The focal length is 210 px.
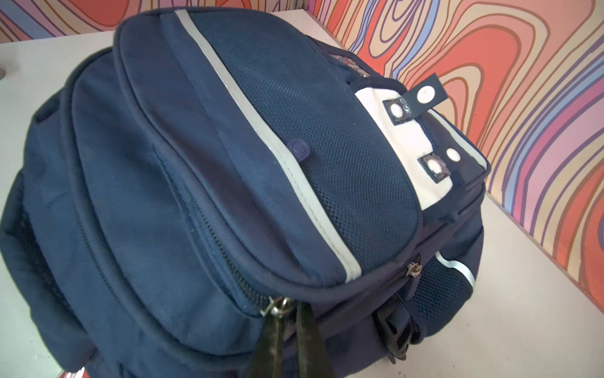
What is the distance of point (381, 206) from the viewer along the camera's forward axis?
5.09 inches

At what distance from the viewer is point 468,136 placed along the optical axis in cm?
38.0

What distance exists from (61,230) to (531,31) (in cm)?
51.9

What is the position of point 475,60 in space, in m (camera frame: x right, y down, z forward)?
(0.299, -0.192, 0.341)

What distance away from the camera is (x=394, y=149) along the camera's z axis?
0.18 metres

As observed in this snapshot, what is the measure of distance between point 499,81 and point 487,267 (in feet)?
0.87

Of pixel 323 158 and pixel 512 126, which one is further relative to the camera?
pixel 512 126

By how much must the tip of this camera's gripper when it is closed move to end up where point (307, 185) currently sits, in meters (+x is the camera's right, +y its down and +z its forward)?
(0.010, -0.051, 0.014)

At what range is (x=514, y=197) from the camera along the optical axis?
0.36 meters

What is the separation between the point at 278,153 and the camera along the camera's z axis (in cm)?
11.2

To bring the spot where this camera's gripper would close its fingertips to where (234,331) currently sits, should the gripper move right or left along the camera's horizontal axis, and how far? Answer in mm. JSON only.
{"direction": "left", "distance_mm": 21}

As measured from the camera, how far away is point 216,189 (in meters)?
0.09

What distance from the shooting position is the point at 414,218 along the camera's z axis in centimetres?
14.1

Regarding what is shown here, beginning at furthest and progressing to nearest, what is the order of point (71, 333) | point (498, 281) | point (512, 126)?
point (512, 126) > point (498, 281) > point (71, 333)

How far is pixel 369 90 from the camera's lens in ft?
0.68

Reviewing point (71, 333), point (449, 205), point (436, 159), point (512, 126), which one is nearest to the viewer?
point (71, 333)

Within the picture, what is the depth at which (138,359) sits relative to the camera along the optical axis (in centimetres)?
8.4

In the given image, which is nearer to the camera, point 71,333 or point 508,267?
point 71,333

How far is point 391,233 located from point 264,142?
88mm

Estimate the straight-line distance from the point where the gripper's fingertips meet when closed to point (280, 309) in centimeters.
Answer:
1.9

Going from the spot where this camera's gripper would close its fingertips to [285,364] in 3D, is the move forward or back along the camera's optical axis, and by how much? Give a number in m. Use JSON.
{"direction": "back", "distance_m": 0.035}

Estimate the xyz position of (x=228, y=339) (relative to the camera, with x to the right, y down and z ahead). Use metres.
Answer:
(-0.024, 0.056, 0.083)

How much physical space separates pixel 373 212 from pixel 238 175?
0.08m

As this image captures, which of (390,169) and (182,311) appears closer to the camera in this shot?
(182,311)

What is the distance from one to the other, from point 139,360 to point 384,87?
0.26 m

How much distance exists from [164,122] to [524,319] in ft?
1.42

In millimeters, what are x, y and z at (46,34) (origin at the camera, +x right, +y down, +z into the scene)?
(-442, -259, 381)
